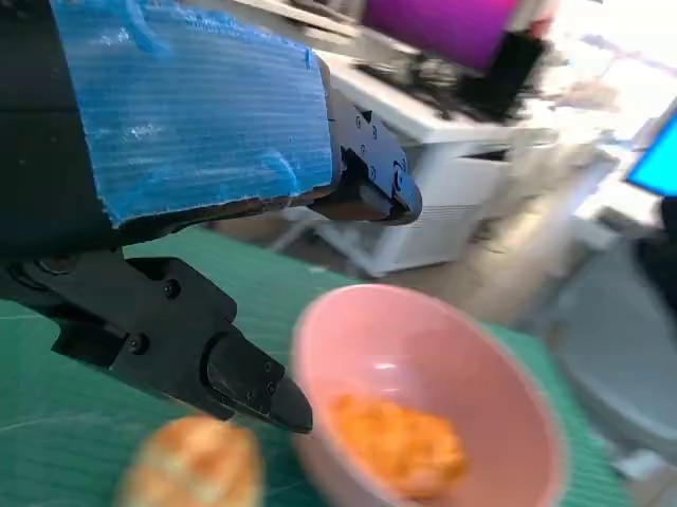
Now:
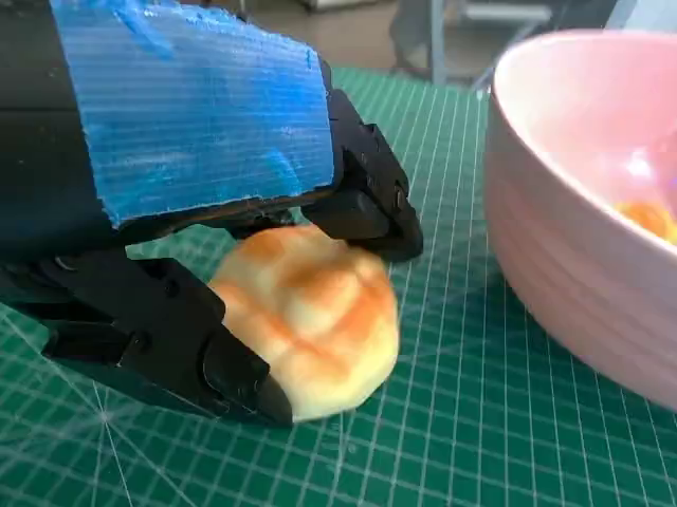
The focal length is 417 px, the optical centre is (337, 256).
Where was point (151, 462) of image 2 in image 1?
out of view
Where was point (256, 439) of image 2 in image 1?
out of view
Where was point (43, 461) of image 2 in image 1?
out of view
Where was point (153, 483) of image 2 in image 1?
out of view
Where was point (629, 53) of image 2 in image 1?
[388, 297]
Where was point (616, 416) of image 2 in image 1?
out of view
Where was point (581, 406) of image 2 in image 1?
out of view
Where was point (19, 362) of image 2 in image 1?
out of view
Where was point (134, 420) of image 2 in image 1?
out of view
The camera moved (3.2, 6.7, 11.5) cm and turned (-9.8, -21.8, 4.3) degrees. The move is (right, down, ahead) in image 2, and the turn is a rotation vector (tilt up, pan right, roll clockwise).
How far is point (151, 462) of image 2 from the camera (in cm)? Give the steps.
Same point in image 1: out of view, so can't triangulate
Depth ≈ 13.8 cm
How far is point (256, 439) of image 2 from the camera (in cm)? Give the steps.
Same point in image 1: out of view, so can't triangulate
Depth ≈ 14.6 cm
